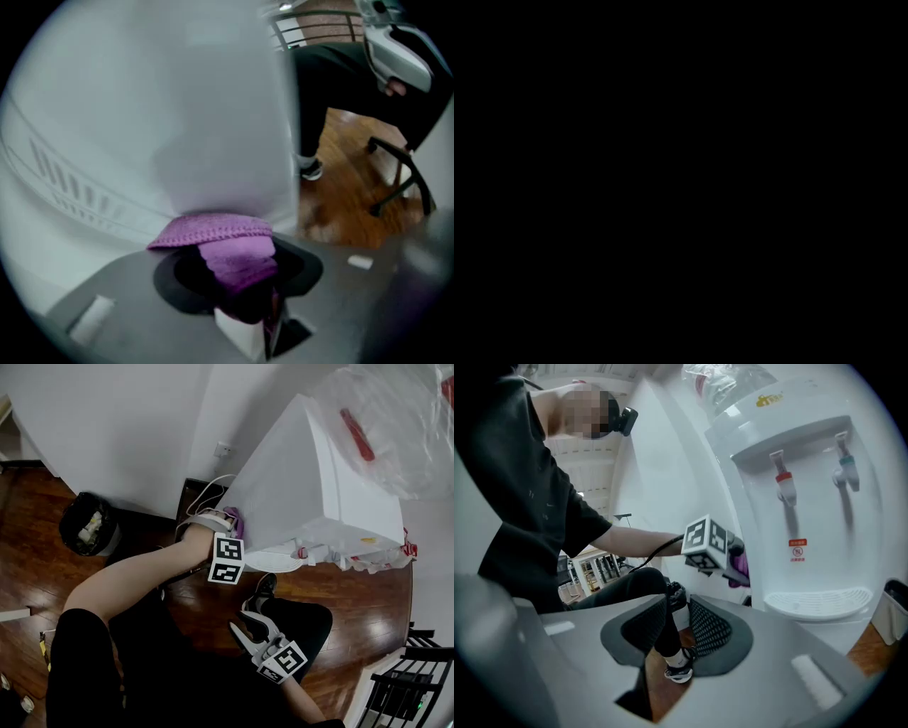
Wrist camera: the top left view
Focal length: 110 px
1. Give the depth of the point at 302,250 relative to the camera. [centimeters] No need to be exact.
6 cm
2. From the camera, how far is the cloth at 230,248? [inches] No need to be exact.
3 in
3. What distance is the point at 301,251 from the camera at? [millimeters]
58 mm
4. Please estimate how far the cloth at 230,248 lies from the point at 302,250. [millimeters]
50 mm
